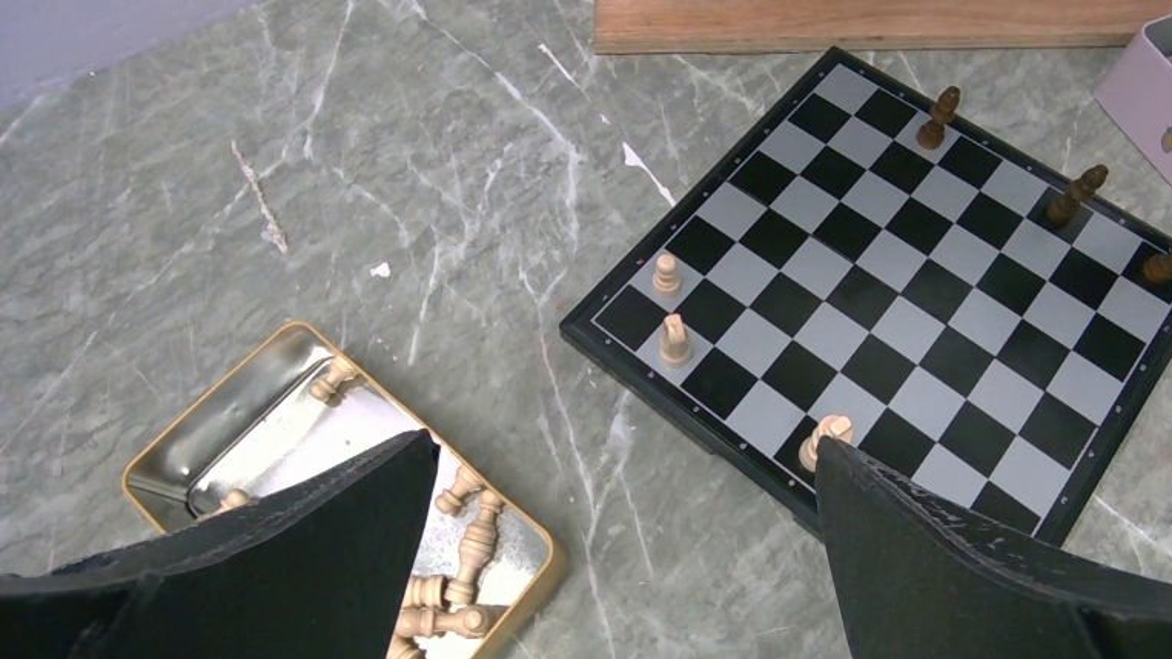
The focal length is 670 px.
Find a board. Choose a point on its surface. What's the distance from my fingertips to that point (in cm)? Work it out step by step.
Where the fingertips would meet: at (622, 451), depth ≈ 14.9 cm
Board: at (888, 303), depth ≈ 38.4 cm
Ahead = object depth - fingertip depth = 38.4 - 14.9 = 23.5 cm
Right of the fingertips ≈ 14.5 cm
Down from the fingertips ≈ -5.8 cm
Straight-line distance = √(ahead² + right² + down²) = √(23.5² + 14.5² + (-5.8)²) = 28.2 cm
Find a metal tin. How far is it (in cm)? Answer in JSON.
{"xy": [260, 437], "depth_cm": 36.9}
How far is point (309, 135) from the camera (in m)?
0.453
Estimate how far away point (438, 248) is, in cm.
42.0
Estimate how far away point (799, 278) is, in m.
0.390
